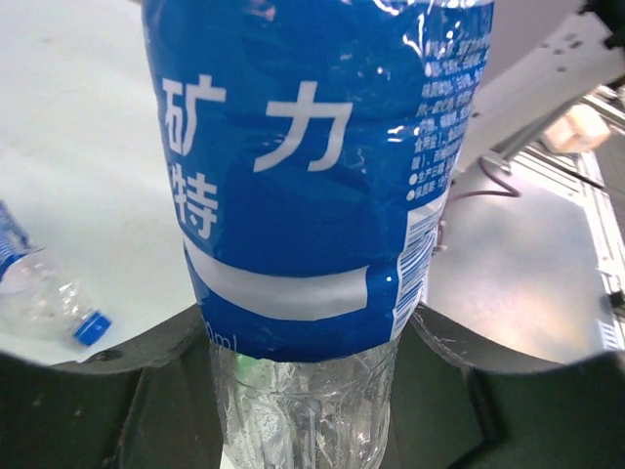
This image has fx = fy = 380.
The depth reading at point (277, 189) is 65 mm.
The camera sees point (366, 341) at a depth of 85 mm.
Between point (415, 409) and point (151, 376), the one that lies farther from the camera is point (415, 409).
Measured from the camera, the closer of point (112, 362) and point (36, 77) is point (112, 362).
